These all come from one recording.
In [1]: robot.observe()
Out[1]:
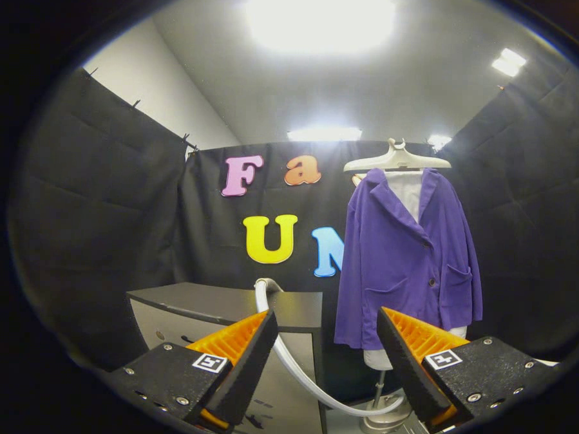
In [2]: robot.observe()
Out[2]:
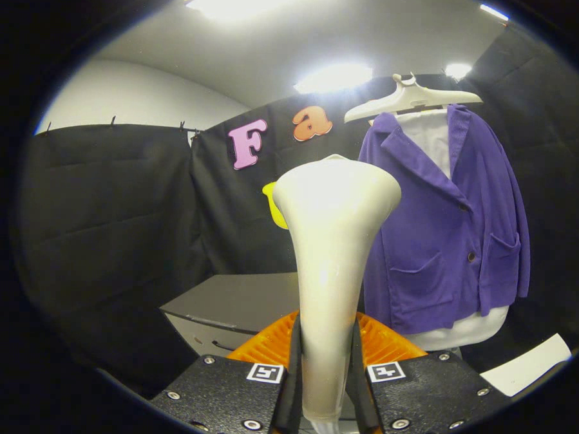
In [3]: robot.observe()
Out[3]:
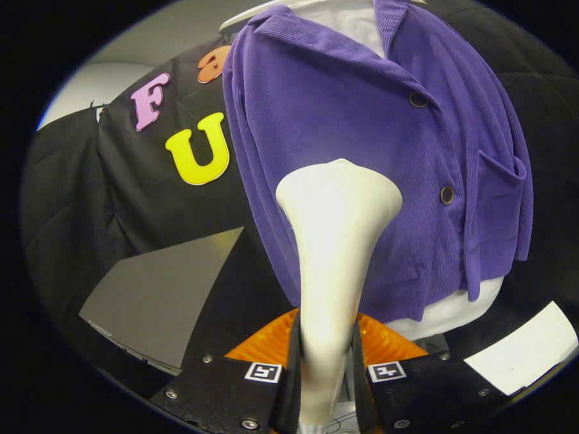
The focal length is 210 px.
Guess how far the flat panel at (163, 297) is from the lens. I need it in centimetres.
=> Around 26 cm.
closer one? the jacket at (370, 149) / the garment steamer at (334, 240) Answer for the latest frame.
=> The garment steamer.
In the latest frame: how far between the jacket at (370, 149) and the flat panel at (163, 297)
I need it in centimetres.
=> Around 36 cm.
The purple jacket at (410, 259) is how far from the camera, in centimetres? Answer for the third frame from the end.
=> Around 49 cm.
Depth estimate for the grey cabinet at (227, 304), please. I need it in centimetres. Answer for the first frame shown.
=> Around 47 cm.
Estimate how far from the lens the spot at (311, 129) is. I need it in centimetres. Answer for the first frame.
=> Around 313 cm.
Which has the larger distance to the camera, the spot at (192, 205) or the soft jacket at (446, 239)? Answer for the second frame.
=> The spot at (192, 205).
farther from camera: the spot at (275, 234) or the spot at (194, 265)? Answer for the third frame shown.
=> The spot at (194, 265).
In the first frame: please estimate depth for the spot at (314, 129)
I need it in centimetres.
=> Around 311 cm.
